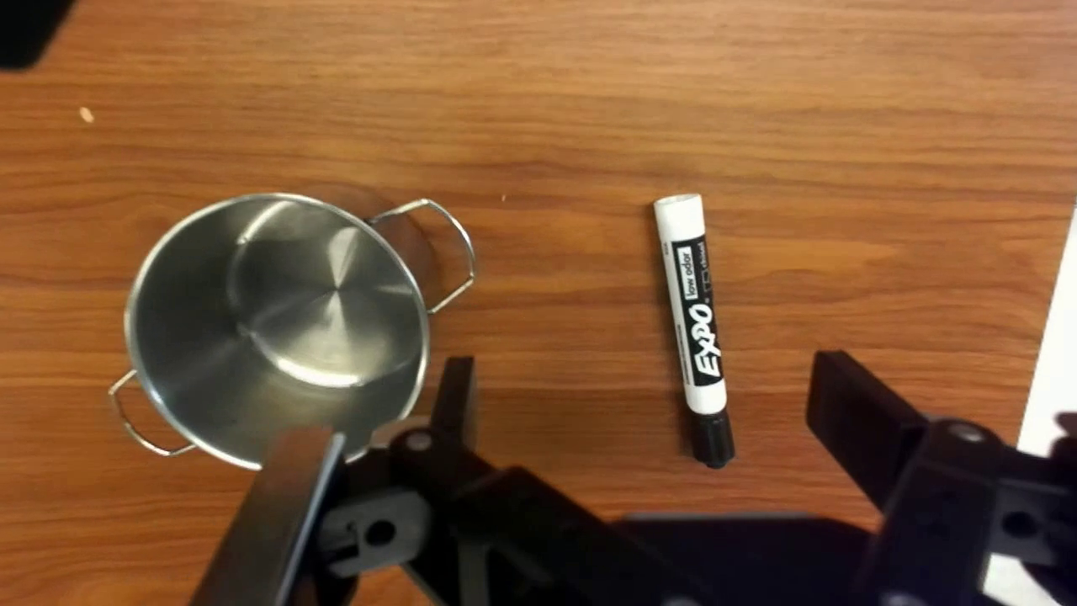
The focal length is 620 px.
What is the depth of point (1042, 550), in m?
0.101
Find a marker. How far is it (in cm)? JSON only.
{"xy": [695, 328], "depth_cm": 26.3}
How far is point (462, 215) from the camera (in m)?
0.263
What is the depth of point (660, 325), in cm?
27.9
